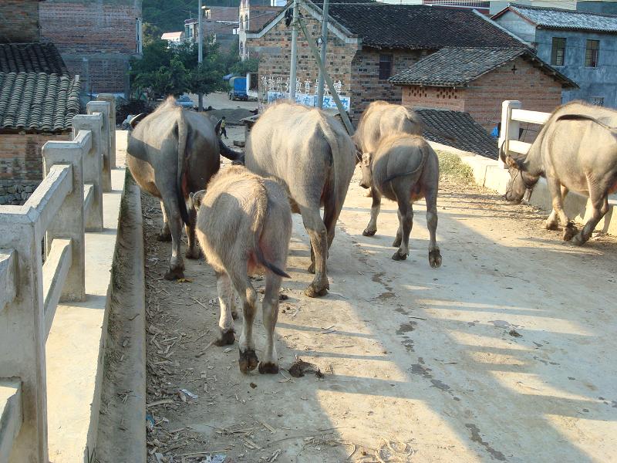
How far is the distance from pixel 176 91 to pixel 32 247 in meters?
42.3

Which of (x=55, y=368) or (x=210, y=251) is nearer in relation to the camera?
(x=55, y=368)

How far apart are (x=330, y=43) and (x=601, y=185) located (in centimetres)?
2547

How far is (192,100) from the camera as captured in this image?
172 feet

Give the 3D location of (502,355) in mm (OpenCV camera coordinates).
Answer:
(1484, 947, 5629)

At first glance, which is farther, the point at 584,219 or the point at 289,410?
the point at 584,219

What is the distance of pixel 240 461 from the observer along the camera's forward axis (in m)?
4.08

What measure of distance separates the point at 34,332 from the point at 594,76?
129ft

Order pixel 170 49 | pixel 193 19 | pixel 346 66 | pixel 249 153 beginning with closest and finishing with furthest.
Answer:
pixel 249 153
pixel 346 66
pixel 170 49
pixel 193 19

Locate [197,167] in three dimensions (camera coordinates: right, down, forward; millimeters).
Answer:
(-1084, -623, 7207)

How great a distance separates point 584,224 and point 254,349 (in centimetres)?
620

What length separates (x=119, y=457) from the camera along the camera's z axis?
3818 mm

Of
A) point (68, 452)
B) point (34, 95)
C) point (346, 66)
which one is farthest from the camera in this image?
point (346, 66)

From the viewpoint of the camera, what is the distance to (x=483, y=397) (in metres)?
4.90

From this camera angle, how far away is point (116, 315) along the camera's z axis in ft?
18.8

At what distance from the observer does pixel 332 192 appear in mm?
6902

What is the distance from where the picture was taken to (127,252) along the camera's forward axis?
752cm

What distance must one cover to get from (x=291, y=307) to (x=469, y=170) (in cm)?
750

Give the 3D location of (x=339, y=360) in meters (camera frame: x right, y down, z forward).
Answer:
(0.23, 0.96, 5.44)

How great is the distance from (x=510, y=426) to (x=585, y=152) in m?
5.03

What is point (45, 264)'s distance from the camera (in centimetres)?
447

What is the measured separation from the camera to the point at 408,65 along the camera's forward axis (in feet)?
109

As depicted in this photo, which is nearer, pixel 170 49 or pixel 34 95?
pixel 34 95
